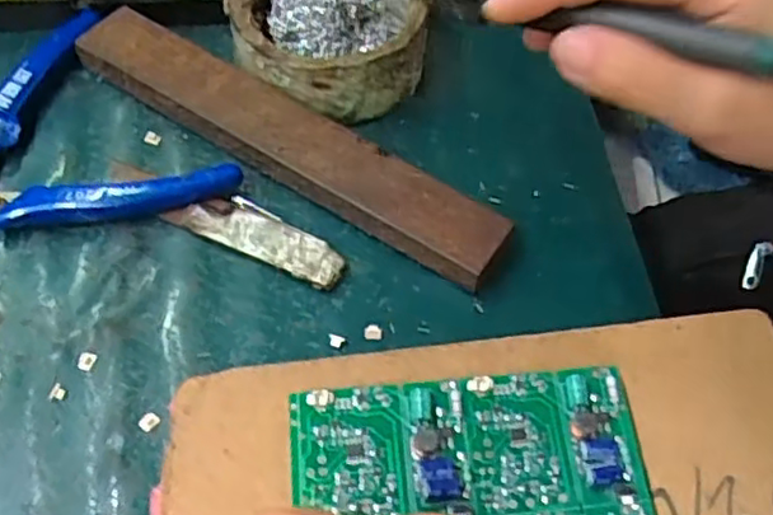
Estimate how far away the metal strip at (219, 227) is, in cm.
31.0
